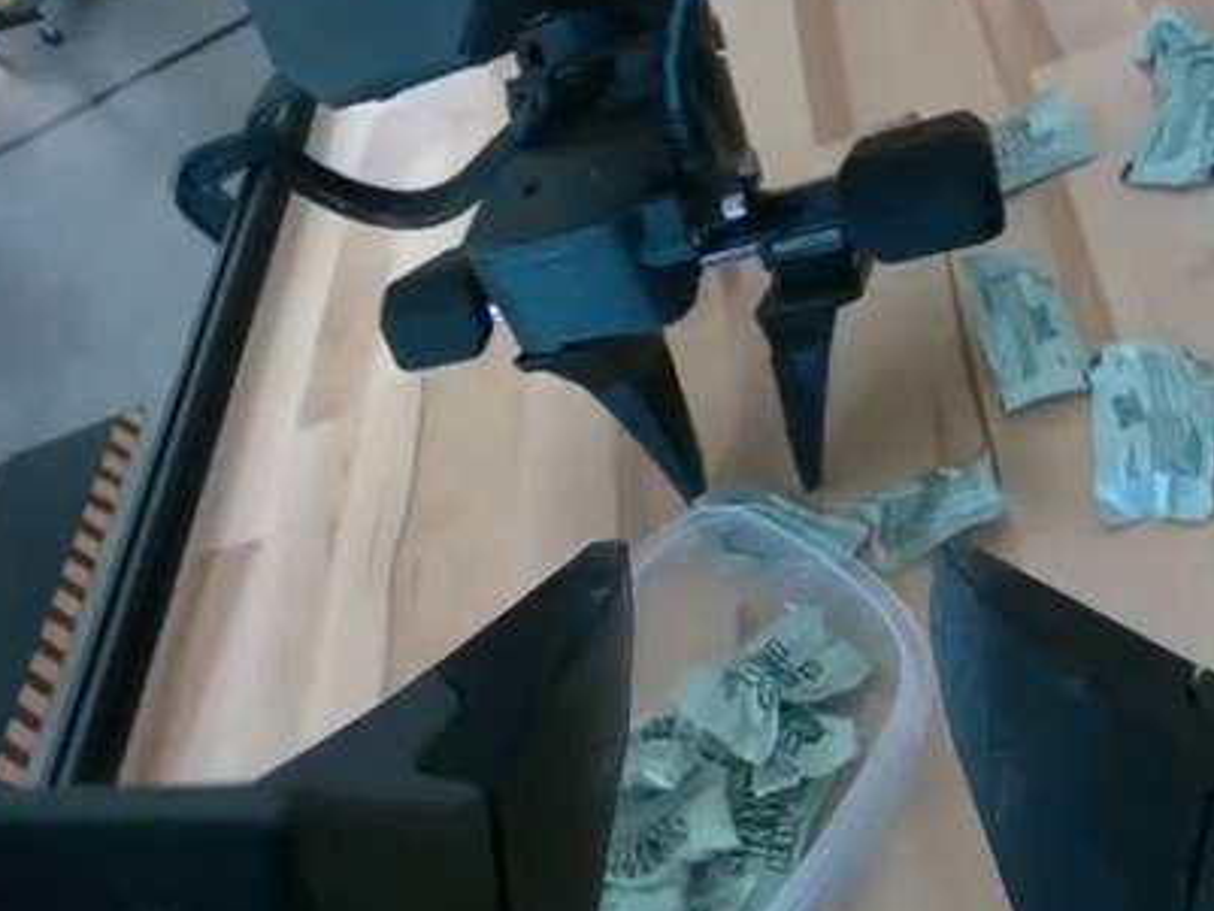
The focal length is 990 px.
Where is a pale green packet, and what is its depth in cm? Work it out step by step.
Pixel: (1027, 328)
Opposite edges: (982, 338), (1067, 308)
Span in pixels = sqrt((1067 - 982)^2 + (338 - 308)^2) = 90 px
Real span ≈ 2.8 cm
Depth = focal length * real span / span in pixels = 990 * 2.8 / 90 = 30.8 cm
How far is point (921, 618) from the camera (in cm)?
28.1
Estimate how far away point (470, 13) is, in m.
0.189
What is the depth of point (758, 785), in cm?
25.2
